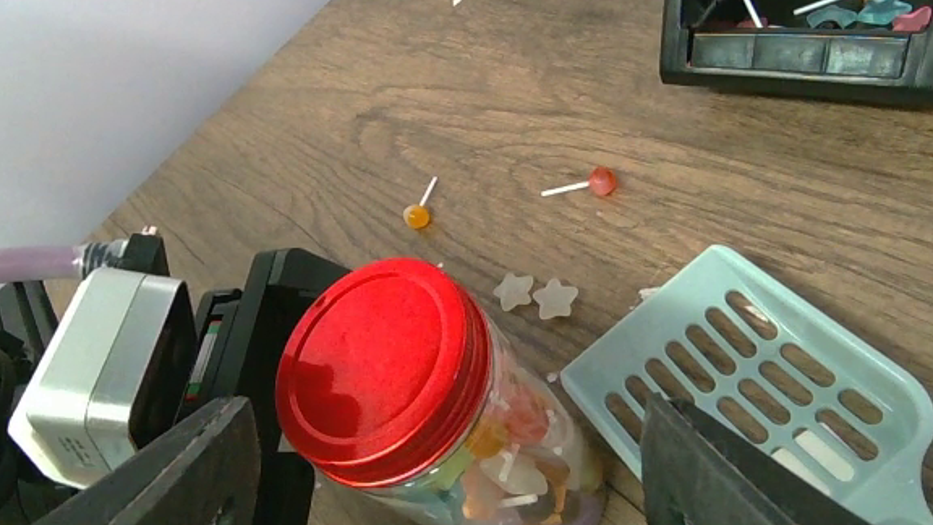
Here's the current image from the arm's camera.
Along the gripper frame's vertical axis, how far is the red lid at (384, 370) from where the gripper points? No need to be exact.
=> 0.04 m down
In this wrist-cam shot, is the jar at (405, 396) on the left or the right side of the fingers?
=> Left
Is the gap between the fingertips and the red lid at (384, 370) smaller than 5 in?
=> Yes
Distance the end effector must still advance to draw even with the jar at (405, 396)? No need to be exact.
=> 0.05 m
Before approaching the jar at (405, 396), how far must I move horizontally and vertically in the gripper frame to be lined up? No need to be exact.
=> 0.01 m left, then 0.04 m down
